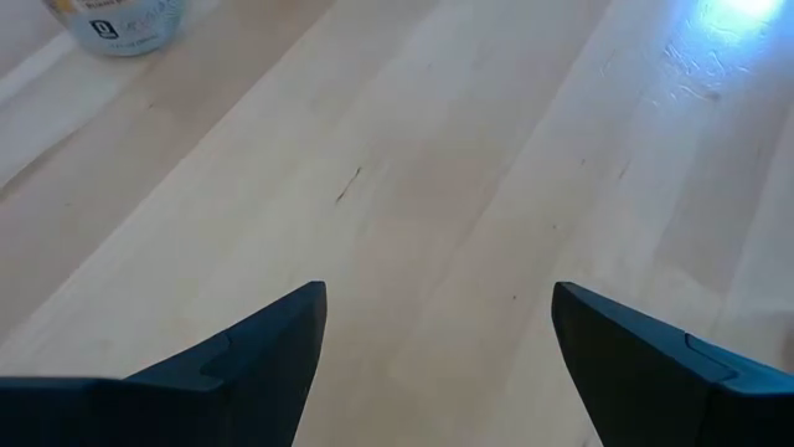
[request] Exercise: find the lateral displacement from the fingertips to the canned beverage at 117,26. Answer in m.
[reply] left 0.143 meters
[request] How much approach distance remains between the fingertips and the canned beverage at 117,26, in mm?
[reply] 110 millimeters
